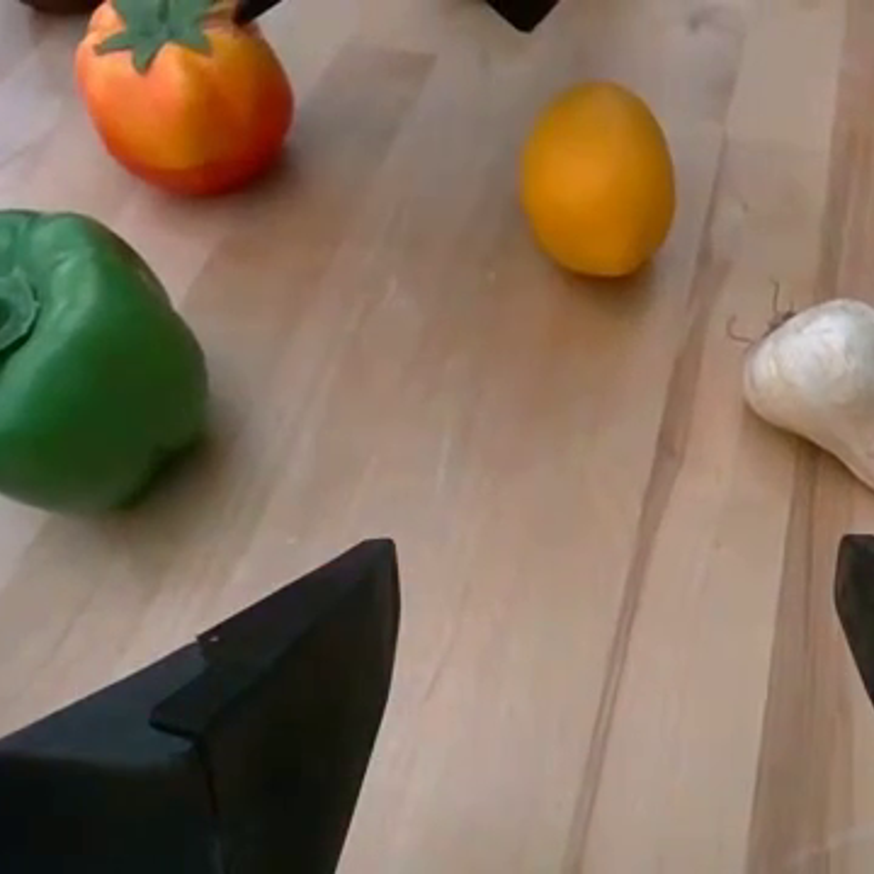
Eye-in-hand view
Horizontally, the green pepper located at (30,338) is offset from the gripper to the left.
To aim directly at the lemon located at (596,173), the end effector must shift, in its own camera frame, up.
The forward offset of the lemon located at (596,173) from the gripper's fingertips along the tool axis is 18.7 cm.
